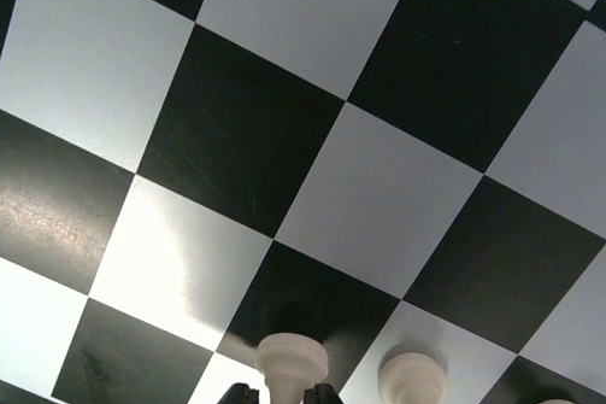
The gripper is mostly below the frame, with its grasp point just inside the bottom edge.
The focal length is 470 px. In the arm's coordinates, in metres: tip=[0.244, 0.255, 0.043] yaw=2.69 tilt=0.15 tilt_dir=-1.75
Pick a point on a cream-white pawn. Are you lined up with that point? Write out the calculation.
Cream-white pawn: at (412, 381)
Where the gripper would land: (286, 402)
Offset right in the image ≈ 0.028 m
Offset up in the image ≈ -0.002 m
Image right, in the arm's axes = (cos(yaw), sin(yaw)) = (cos(2.69), sin(2.69)) = (-0.900, 0.436)
Image up, in the arm's axes = (-sin(yaw), cos(yaw)) = (-0.436, -0.900)
Move = offset right * image right + offset up * image up = 0.028 * (-0.900, 0.436) + (-0.002) * (-0.436, -0.900) = (-0.024, 0.014) m
Target = tip + move = (0.244, 0.255) + (-0.024, 0.014) = (0.220, 0.269) m
Distance to move = sqrt((-0.024)^2 + 0.014^2) = 0.028 m
Lined up (within 0.02 m)? 0.028 >= 0.02, so no
